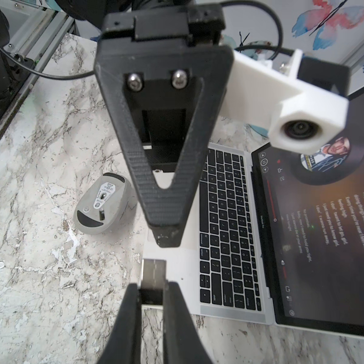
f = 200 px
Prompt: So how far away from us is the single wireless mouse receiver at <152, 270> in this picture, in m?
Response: approx. 0.088 m

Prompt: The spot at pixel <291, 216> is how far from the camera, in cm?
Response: approx. 37.1 cm

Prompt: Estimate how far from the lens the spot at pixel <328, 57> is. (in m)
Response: approx. 0.607 m

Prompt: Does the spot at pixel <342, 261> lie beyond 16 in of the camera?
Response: no

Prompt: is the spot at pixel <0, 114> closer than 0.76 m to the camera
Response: yes

